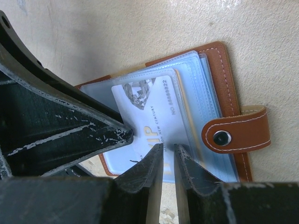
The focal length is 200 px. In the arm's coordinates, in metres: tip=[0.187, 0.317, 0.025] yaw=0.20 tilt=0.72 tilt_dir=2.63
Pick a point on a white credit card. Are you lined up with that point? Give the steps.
White credit card: pixel (148, 114)
Spot straight below the gripper: (172, 147)
Error right in the image ≈ -0.019 m
Error up in the image ≈ 0.023 m
Image right, in the arm's axes = (cos(yaw), sin(yaw)) = (cos(0.20), sin(0.20)) = (0.980, 0.199)
Image up, in the arm's axes = (-sin(yaw), cos(yaw)) = (-0.199, 0.980)
Move = error right × image right + error up × image up = -0.019 × (0.980, 0.199) + 0.023 × (-0.199, 0.980) = (-0.023, 0.019) m
New position = tip + move = (0.187, 0.317) + (-0.023, 0.019) = (0.164, 0.336) m
Distance to move = √((-0.023)² + 0.019²) = 0.030 m
Lined up (within 0.02 m)? 0.030 ≥ 0.02, so no
